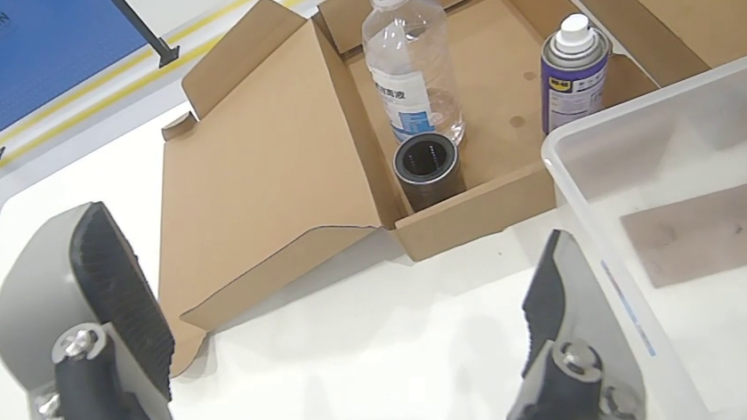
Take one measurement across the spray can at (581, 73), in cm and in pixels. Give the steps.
True span ≈ 4.3 cm
Opposite edges: (542, 72), (605, 75)
Apparent span = √((605 - 542)² + (75 - 72)²) = 63 px
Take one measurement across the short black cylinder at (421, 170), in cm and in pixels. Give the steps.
True span ≈ 4.9 cm
Opposite edges: (399, 181), (458, 154)
Apparent span = √((458 - 399)² + (181 - 154)²) = 65 px
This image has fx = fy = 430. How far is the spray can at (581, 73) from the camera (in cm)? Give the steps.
Distance from the camera = focal length × true span / apparent span = 430 × 4.3 / 63 = 29.3 cm
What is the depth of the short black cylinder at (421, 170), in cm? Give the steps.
Distance from the camera = focal length × true span / apparent span = 430 × 4.9 / 65 = 32.4 cm
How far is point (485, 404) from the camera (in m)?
0.30
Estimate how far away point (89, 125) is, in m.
2.57
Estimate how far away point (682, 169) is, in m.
0.32
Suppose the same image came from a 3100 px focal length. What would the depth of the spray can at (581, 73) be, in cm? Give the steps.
Distance from the camera = focal length × true span / apparent span = 3100 × 4.3 / 63 = 211.6 cm
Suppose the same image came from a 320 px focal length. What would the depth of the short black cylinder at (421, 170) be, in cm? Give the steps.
Distance from the camera = focal length × true span / apparent span = 320 × 4.9 / 65 = 24.1 cm
